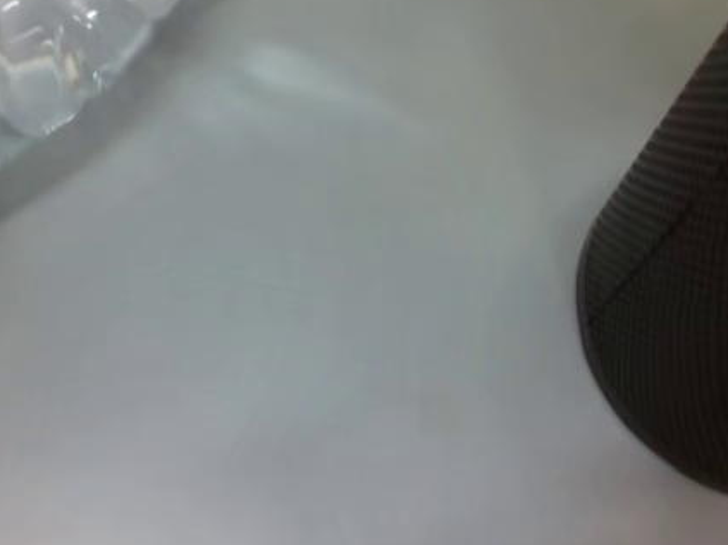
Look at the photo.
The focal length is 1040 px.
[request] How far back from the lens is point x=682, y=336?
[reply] around 17.4 cm
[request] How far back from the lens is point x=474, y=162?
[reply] around 23.7 cm
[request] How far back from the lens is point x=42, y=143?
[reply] around 23.4 cm
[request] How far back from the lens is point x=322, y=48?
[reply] around 24.6 cm
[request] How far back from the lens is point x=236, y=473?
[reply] around 21.0 cm
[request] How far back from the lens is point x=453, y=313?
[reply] around 22.4 cm
